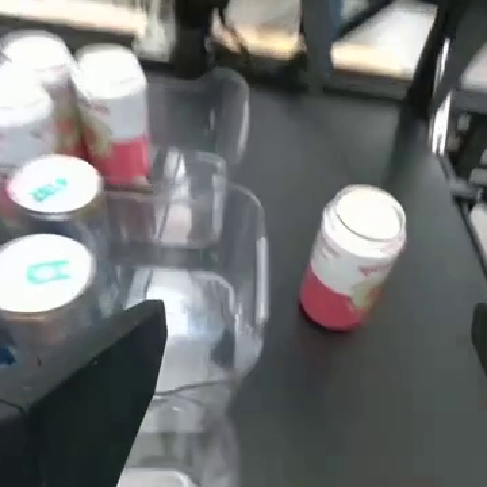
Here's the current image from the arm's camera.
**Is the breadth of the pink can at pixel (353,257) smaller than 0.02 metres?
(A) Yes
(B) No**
B

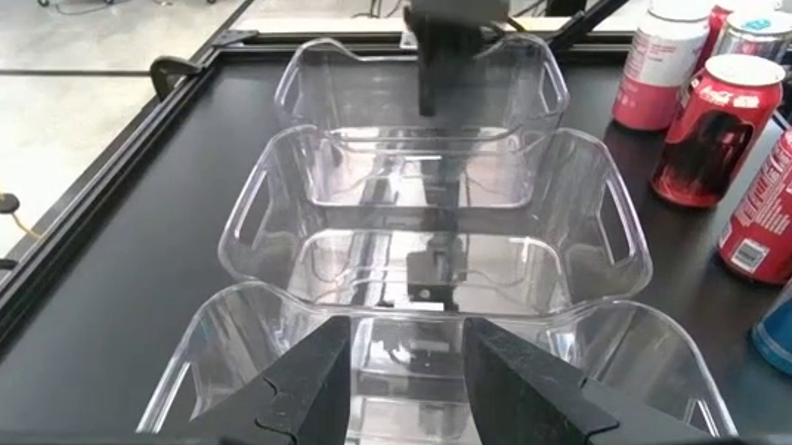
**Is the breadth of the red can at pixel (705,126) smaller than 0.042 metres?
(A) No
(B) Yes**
A

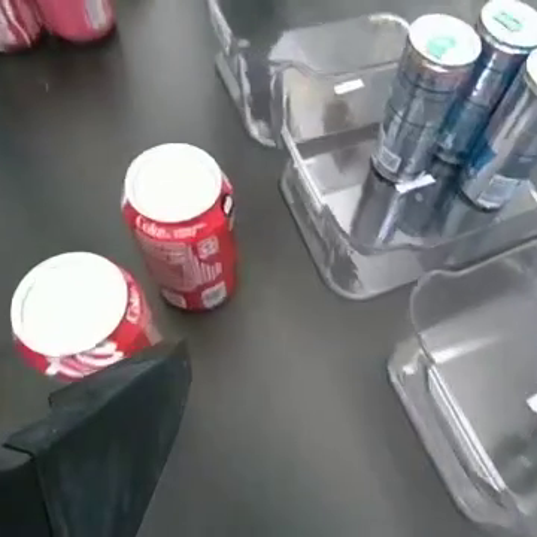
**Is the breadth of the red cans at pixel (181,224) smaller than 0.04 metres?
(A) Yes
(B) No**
B

